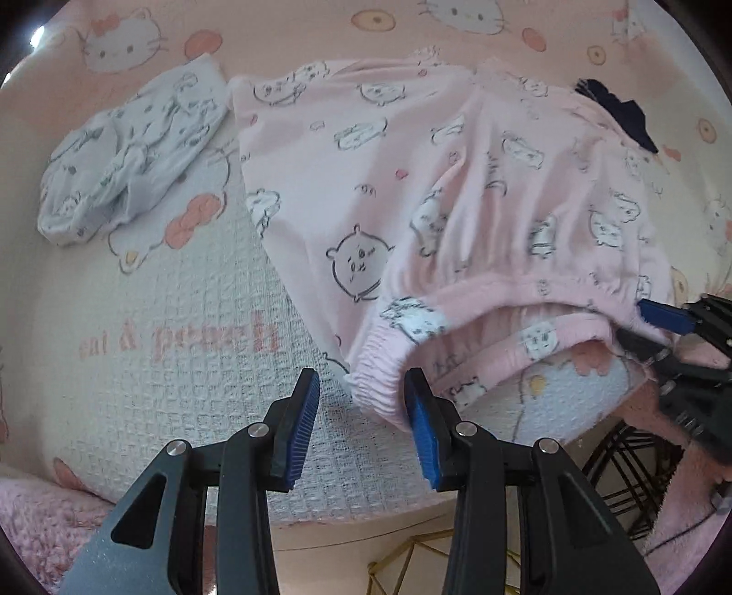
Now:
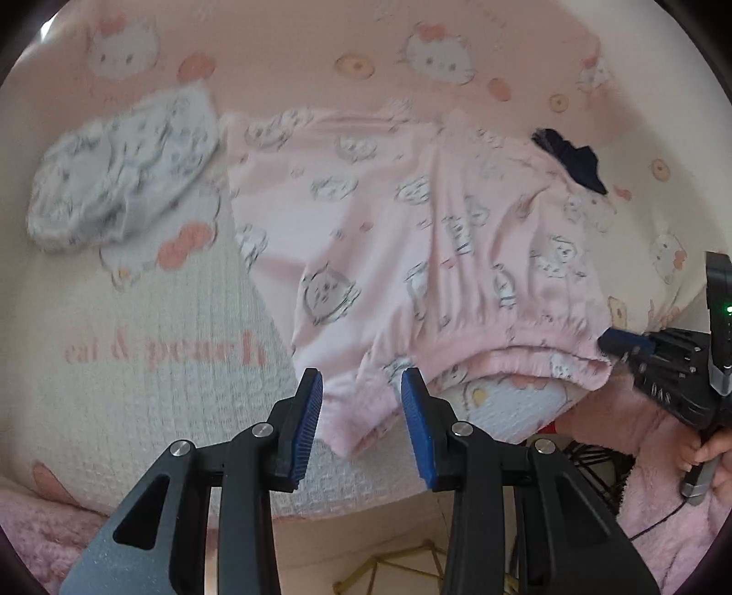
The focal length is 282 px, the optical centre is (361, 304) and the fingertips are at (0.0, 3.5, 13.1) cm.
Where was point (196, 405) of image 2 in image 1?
[204, 398]
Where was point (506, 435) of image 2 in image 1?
[564, 430]
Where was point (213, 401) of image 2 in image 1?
[221, 393]
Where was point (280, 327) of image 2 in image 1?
[300, 305]
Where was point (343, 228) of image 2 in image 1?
[371, 181]
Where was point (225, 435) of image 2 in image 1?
[235, 432]
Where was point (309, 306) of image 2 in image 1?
[340, 280]
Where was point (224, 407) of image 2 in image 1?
[233, 400]
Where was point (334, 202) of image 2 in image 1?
[359, 148]
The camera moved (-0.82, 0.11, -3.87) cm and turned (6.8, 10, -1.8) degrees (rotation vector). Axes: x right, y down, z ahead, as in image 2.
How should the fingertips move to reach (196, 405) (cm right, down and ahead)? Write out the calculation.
Same point in image 1: (204, 398)
Lens distortion: large, but it mostly cancels out here
Without the rotation = (204, 398) rotated by (-6.8, -10, 1.8) degrees = (117, 446)
Parallax in x = 117 - 196 = -79 px
Pixels from centre = 117 - 361 = -244 px
Depth = (focal length × move right - pixels from centre × move ahead) / parallax = (282 × (-0.82) - (-244) × (-3.87)) / (-79) = (-231.24 - 944.28) / (-79) = -1175.52 / (-79) = 14.9 cm
Right of the camera ≈ -10.5 cm
Down from the camera ≈ 6.5 cm
Offset = (right, down, depth) - fingertips = (-10.5, 6.5, 14.9) - (0.0, 3.5, 13.1) = (-10.5, 3.0, 1.8) cm
Would closing now pinch that exact spot? no
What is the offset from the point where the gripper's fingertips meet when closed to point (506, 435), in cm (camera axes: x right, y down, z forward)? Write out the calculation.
Same point in image 1: (564, 430)
Lens distortion: too large to triangulate
Estimated depth ≈ 18.1 cm
Right of the camera ≈ 11.3 cm
Down from the camera ≈ 10.2 cm
Offset = (right, down, depth) - fingertips = (11.3, 10.2, 18.1) - (0.0, 3.5, 13.1) = (11.3, 6.7, 5.0) cm
Would closing now pinch that exact spot? no
